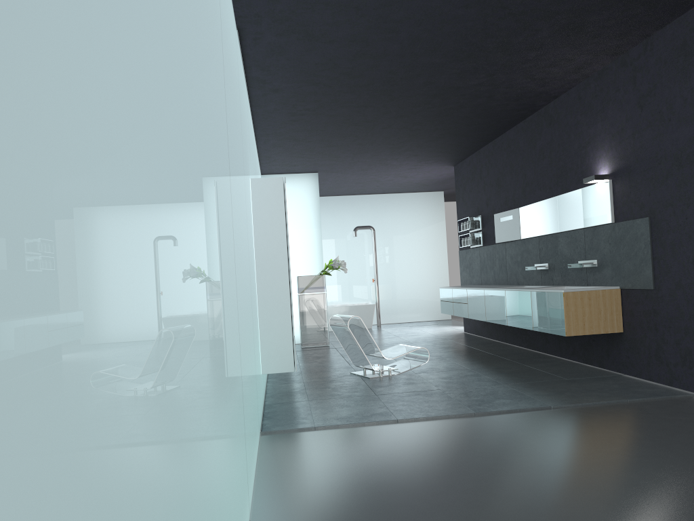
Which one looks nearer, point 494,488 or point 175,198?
point 175,198

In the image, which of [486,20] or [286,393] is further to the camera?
[286,393]

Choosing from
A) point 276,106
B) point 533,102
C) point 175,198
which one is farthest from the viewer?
point 533,102

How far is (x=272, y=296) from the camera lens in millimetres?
6796

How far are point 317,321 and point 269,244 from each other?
5885mm

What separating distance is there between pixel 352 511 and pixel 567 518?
123 centimetres

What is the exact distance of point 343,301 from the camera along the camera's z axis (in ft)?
56.6

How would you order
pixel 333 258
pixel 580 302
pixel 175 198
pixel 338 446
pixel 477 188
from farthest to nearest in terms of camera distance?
pixel 333 258 > pixel 477 188 > pixel 580 302 > pixel 338 446 > pixel 175 198

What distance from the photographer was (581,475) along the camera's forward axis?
3979 mm

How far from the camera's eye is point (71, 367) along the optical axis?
721 millimetres

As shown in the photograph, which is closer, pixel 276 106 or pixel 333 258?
pixel 276 106

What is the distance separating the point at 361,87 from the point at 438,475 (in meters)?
5.13

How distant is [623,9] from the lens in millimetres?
5757

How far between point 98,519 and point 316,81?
7.01 m

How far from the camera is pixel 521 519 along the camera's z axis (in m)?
3.35

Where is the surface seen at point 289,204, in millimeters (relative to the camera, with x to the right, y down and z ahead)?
(-1282, -1527, 13296)

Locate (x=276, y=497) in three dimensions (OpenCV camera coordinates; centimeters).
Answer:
(-46, 146, 391)

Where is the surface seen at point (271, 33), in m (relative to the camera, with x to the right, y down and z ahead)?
(-0.73, -2.32, 5.82)

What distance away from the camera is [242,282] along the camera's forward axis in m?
4.28

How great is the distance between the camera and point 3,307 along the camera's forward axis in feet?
1.81

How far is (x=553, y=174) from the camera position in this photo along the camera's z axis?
8.90 meters

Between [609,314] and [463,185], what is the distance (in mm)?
6377

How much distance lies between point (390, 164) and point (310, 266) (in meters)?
2.85
